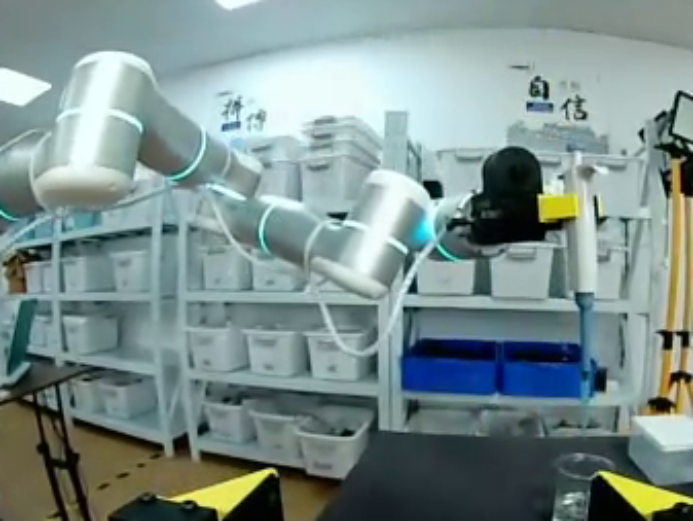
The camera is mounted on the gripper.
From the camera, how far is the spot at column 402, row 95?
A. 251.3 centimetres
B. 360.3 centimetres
A. 251.3 centimetres
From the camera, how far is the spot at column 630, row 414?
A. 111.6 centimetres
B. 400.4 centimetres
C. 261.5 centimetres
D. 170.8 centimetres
D. 170.8 centimetres
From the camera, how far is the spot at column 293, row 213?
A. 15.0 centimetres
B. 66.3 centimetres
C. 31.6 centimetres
B. 66.3 centimetres
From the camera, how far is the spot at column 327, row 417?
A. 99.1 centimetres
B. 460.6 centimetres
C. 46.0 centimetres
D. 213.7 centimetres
D. 213.7 centimetres
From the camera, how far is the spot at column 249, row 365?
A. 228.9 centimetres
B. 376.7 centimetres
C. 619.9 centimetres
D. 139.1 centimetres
A. 228.9 centimetres
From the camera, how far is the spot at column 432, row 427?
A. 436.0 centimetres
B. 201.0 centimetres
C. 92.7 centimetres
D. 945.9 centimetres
B. 201.0 centimetres
